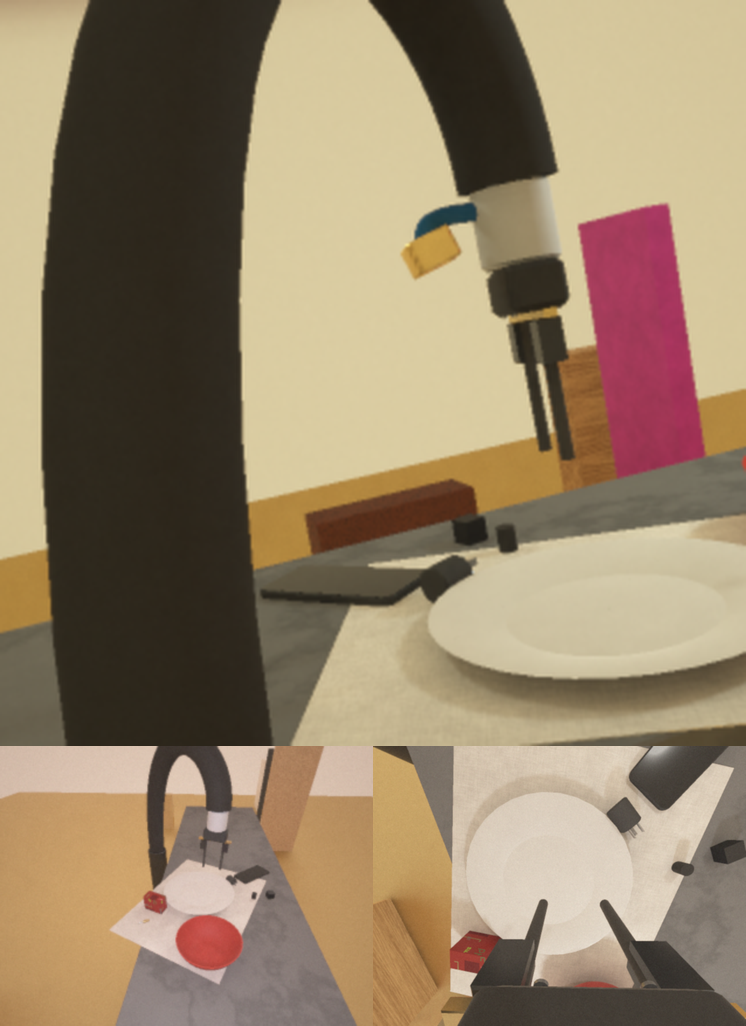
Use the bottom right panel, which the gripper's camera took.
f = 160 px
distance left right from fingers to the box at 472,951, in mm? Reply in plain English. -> To be in line with the box at 472,951, the fingertips should slide 154 mm to the left.
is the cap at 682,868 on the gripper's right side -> yes
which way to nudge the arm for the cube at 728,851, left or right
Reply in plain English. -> To bring the tool in line with the cube at 728,851, nudge it right.
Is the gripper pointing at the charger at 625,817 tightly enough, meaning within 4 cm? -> no
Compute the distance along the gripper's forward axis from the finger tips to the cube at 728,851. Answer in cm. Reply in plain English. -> Projected onto the approach axis, the distance from the fingertips to the cube at 728,851 comes to 8.0 cm.
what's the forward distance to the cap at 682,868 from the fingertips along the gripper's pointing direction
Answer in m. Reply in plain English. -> Ignoring sideways offset, the cap at 682,868 is ahead of the fingertips along the gripper's pointing direction by 0.082 m.
